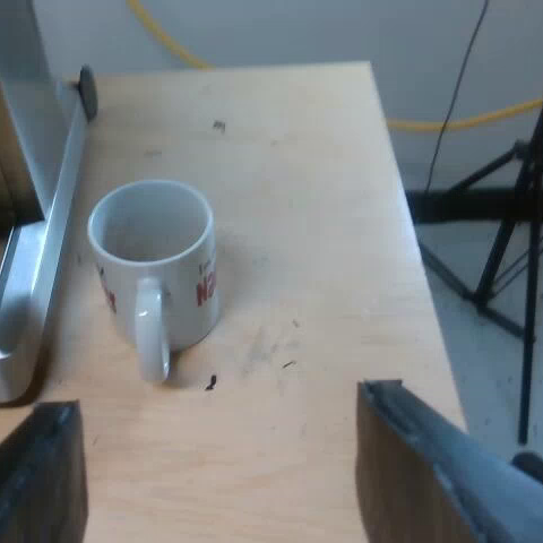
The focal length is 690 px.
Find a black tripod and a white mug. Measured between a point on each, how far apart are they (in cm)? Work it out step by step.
Black tripod: pixel (503, 226), depth: about 127.0 cm
White mug: pixel (158, 263), depth: about 42.5 cm
Offset in the image plane: about 57.7 cm
Depth offset = 127.0 - 42.5 = 84.5 cm
Straight-line distance = sqrt(offset in the image plane^2 + depth offset^2) = sqrt(57.7^2 + 84.5^2) = 102.3 cm
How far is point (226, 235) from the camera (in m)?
0.570
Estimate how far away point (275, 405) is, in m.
0.460
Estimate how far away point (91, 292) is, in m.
0.536
